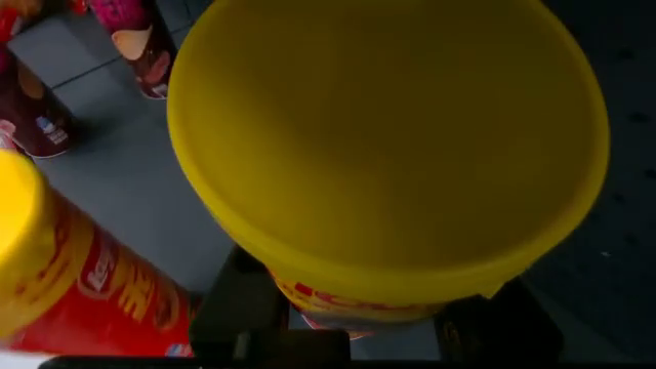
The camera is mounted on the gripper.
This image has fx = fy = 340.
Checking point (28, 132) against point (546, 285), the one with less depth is point (546, 285).
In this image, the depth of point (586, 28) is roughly 7.0 inches.
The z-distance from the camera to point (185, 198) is 14.7 inches.
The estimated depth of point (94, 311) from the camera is 6.2 inches.
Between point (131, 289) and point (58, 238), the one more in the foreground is point (58, 238).
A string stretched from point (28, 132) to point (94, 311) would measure 13.0 inches.
